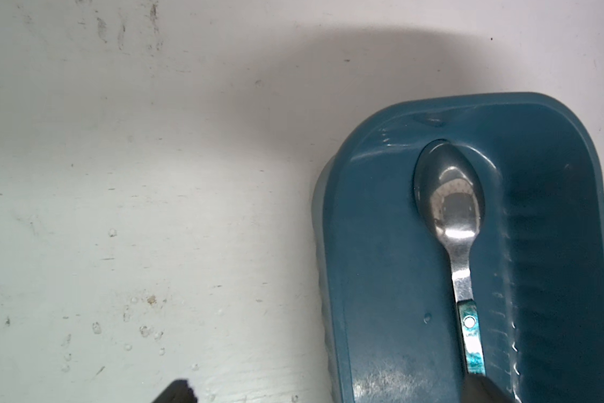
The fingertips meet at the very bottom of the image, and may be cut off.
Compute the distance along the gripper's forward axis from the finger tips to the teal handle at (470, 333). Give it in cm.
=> 10.9 cm
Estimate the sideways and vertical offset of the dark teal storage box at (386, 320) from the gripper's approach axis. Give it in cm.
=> 3.4 cm right, then 8.4 cm down
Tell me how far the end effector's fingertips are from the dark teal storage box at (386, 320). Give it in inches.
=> 5.6 in
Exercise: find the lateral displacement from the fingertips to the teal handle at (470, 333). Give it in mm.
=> 89 mm right
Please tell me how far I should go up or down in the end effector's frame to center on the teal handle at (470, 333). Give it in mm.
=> 96 mm down
